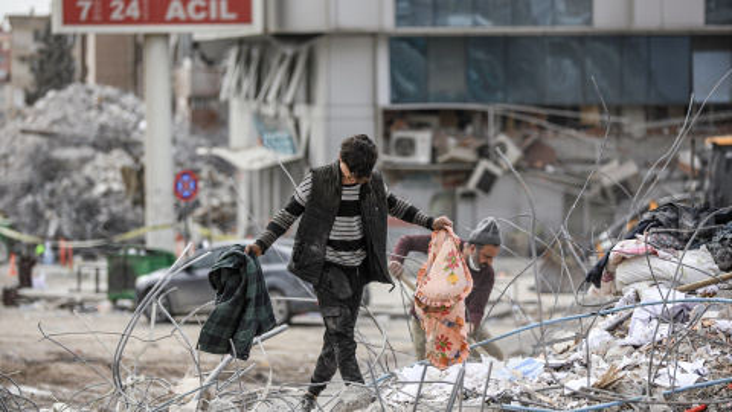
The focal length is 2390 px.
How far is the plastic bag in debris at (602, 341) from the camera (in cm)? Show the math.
Opposite edges: (587, 340), (614, 340)
Actual span ≈ 17.2 cm
Span in pixels = 614 - 587 = 27 px
Distance from the camera = focal length * actual span / span in pixels = 2390 * 17.2 / 27 = 1522.5 cm
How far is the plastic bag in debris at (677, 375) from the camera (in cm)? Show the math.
Opposite edges: (655, 377), (707, 372)
Actual span ≈ 29.7 cm
Span in pixels = sqrt((707 - 655)^2 + (377 - 372)^2) = 52 px
Distance from the camera = focal length * actual span / span in pixels = 2390 * 29.7 / 52 = 1365.1 cm
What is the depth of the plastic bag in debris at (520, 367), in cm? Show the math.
Opposite edges: (503, 368), (544, 368)
Actual span ≈ 24.1 cm
Span in pixels = 544 - 503 = 41 px
Distance from the camera = focal length * actual span / span in pixels = 2390 * 24.1 / 41 = 1404.9 cm
